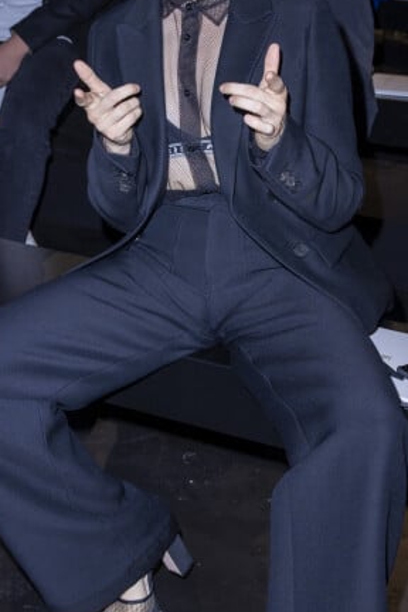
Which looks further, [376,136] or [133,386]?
[376,136]

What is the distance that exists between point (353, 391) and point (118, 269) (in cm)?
49

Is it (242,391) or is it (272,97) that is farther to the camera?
(242,391)

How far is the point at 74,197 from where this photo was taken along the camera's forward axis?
142 inches

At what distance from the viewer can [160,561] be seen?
2.05m

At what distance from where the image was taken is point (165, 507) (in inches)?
73.0

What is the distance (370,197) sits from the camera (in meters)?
3.86

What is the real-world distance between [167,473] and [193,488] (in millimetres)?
75

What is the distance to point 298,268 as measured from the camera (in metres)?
1.68

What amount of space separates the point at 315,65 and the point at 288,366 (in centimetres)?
47

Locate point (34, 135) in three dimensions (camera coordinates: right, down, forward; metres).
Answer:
(-0.45, -0.45, 2.86)

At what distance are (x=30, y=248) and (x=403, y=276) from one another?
144 centimetres

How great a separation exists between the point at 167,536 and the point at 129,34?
847 millimetres

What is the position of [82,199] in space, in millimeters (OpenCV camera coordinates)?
(-405, -358, 3596)

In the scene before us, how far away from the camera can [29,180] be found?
114 inches

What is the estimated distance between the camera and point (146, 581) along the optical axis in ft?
6.09

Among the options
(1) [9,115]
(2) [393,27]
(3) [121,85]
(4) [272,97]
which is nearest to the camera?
(4) [272,97]

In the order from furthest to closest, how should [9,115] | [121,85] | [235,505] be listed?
[9,115] → [235,505] → [121,85]

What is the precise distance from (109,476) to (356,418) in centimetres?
49

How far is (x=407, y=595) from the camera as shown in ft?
6.51

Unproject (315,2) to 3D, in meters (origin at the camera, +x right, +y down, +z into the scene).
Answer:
(0.18, -0.48, 1.70)

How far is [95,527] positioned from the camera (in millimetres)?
1716

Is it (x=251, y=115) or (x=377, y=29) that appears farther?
(x=377, y=29)
